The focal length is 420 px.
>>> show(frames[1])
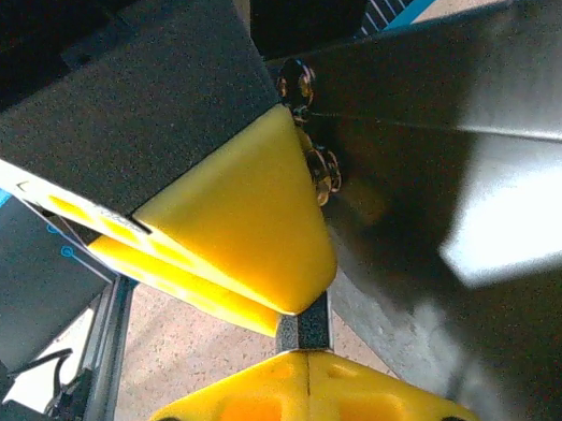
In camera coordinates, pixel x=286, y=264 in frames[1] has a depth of 8.2 cm.
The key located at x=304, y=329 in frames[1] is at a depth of 8.7 cm.
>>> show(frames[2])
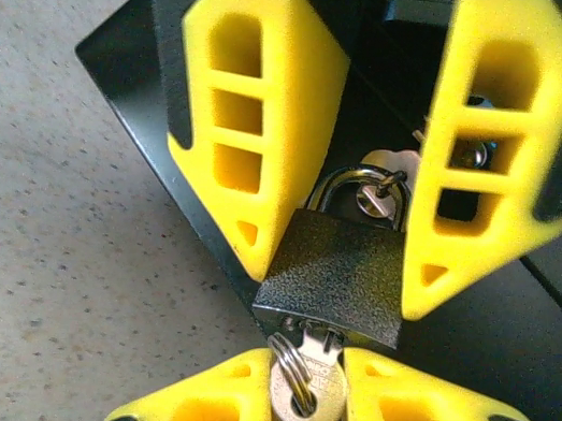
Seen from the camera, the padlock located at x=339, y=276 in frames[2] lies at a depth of 8.9 cm.
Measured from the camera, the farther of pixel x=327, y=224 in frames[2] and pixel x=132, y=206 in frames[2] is pixel x=132, y=206 in frames[2].
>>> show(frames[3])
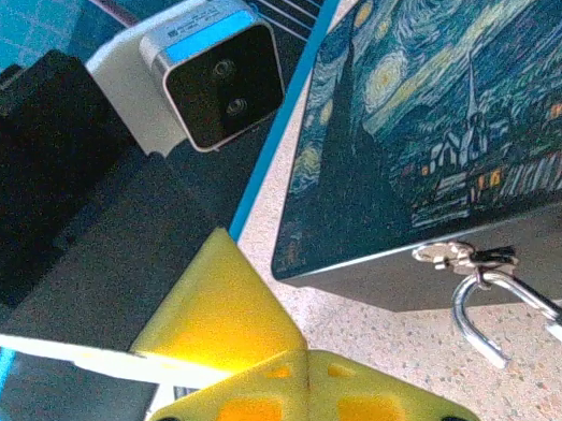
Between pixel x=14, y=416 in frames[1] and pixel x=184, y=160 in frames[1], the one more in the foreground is pixel x=184, y=160 in frames[1].
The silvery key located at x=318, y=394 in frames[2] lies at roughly 8.0 cm from the camera.
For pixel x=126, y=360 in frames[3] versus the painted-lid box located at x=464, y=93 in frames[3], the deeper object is the painted-lid box located at x=464, y=93 in frames[3].
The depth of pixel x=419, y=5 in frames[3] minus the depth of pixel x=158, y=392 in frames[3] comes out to -52.4 cm.
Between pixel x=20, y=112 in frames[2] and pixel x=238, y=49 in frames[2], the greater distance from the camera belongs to pixel x=20, y=112 in frames[2].
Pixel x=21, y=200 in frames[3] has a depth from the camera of 11.3 cm.
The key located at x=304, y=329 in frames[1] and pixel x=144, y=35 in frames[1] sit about 6.4 cm from each other.
